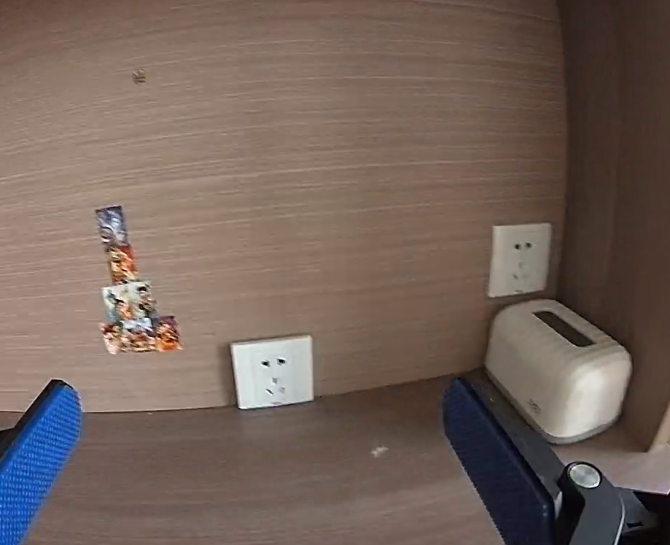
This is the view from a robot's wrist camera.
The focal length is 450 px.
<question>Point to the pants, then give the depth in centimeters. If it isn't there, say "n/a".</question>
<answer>n/a</answer>
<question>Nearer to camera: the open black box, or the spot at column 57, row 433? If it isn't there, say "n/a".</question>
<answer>n/a</answer>
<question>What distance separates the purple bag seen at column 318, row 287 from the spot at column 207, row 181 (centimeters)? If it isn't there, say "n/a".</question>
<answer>n/a</answer>
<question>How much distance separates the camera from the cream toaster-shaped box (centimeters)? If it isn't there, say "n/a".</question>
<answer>39.1 cm</answer>
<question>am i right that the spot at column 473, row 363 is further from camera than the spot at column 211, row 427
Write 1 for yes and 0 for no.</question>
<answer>1</answer>
